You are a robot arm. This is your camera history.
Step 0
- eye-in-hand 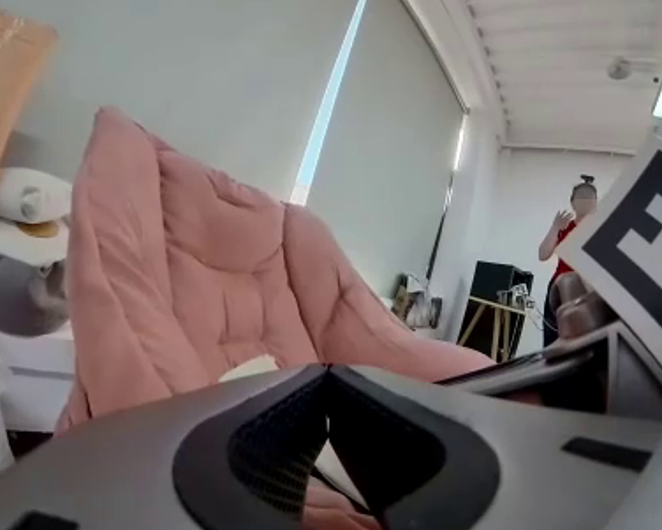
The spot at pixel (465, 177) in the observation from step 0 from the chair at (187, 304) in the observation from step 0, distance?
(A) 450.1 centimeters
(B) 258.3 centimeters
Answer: B
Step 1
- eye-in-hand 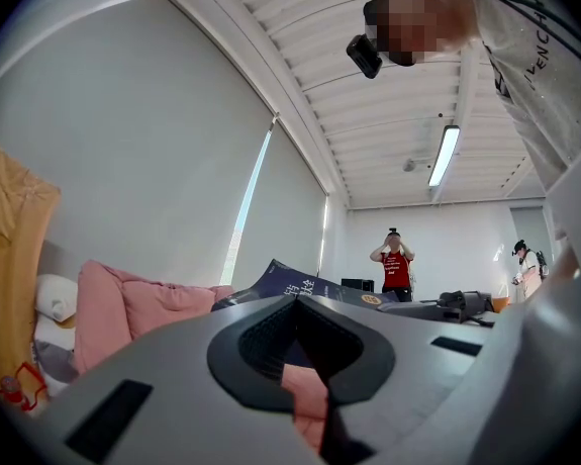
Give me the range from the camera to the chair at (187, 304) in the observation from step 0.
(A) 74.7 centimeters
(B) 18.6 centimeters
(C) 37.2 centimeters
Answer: C
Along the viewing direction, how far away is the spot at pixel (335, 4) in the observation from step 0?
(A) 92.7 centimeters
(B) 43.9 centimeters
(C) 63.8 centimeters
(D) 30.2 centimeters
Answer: A
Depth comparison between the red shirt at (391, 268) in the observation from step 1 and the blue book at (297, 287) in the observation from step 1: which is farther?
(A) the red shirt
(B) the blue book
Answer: A
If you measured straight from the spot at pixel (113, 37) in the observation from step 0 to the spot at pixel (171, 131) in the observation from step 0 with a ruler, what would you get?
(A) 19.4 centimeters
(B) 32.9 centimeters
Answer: B
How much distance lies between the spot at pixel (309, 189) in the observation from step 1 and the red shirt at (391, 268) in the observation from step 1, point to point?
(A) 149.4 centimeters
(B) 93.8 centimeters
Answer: A
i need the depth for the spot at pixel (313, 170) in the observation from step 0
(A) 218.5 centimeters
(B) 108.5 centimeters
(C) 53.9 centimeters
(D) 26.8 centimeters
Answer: B
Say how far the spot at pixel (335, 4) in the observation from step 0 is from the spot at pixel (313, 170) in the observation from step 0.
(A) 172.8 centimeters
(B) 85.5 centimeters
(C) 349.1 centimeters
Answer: B
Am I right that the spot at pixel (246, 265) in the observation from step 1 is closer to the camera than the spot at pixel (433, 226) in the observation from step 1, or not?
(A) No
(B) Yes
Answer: B
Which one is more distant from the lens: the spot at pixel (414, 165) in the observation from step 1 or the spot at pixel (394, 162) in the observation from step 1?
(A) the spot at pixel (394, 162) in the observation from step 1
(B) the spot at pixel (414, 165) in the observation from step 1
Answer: A
